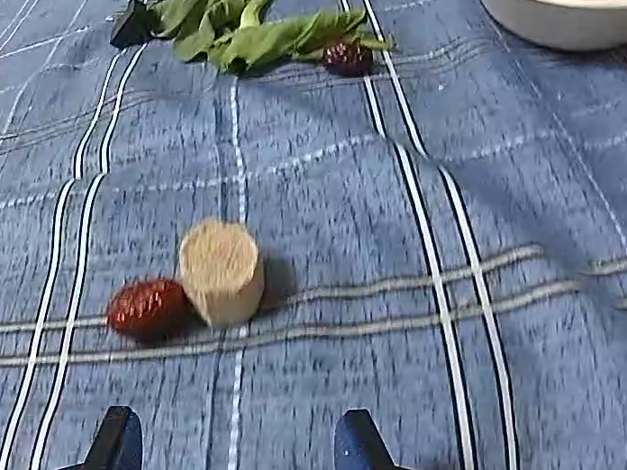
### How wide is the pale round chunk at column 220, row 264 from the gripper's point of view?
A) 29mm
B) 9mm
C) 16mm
A

